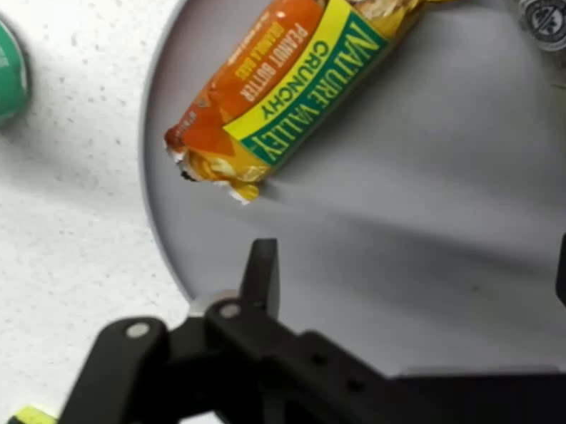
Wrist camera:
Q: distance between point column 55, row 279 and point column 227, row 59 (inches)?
7.2 in
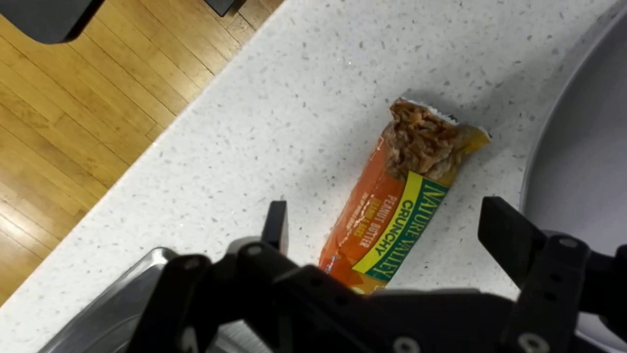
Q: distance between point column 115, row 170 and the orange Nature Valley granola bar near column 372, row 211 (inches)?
45.3 in
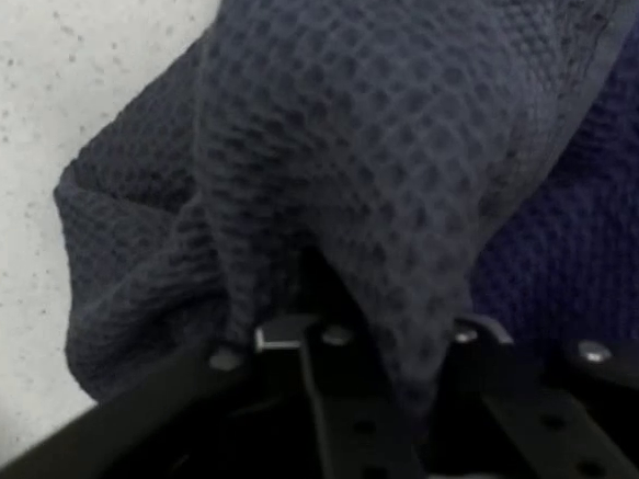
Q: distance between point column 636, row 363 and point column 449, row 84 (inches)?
1.9 in
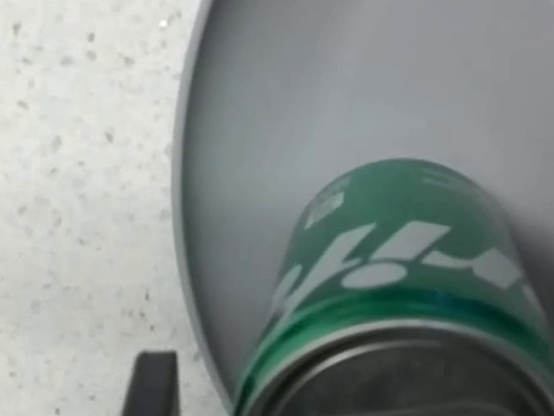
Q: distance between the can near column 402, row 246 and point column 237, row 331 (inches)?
3.4 in
